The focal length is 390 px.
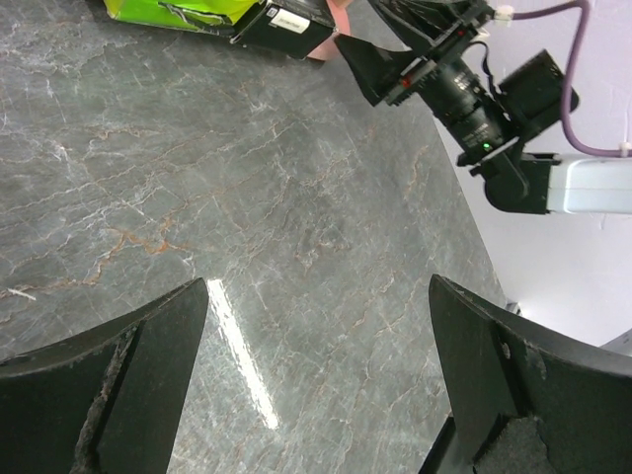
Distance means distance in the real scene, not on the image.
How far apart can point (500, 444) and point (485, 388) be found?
0.042 feet

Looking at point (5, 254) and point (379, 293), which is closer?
point (5, 254)

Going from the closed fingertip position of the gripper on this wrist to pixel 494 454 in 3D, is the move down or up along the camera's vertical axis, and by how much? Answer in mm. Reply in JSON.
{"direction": "down", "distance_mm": 34}

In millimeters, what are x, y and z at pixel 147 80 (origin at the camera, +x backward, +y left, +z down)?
(-291, 132, -120)

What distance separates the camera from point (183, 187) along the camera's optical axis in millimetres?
287

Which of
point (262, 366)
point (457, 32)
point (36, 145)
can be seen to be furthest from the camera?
point (457, 32)

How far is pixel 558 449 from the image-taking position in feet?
0.227

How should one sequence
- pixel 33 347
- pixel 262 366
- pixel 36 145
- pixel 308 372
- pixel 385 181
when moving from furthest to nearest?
pixel 385 181 → pixel 308 372 → pixel 262 366 → pixel 36 145 → pixel 33 347

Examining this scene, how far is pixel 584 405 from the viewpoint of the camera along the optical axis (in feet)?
0.199

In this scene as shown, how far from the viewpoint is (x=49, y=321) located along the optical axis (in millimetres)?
203

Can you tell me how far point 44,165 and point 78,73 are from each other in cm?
7.3

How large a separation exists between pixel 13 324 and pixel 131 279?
0.063 m

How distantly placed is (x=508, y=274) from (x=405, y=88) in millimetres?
514

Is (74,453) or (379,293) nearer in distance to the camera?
(74,453)

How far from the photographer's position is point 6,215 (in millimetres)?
202

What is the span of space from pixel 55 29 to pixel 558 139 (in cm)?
70.6

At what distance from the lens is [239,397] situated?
0.887 ft

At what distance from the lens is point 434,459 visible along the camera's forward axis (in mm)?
422

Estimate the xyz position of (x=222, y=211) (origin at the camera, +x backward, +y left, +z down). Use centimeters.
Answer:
(-30.8, 7.8, -2.1)

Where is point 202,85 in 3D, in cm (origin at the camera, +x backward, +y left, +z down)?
(-33.1, 10.2, -13.2)

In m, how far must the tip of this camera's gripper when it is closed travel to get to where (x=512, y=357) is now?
0.079

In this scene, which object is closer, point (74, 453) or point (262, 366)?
point (74, 453)

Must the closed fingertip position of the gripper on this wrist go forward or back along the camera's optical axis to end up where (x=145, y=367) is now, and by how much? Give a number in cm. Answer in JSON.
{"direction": "back", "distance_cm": 5.1}

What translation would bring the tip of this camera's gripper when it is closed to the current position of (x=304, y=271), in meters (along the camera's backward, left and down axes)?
(-0.208, 0.014, 0.011)

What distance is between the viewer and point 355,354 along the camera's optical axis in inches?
14.71

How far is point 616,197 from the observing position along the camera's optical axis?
36.9 centimetres

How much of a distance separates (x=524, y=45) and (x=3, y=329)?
0.778m
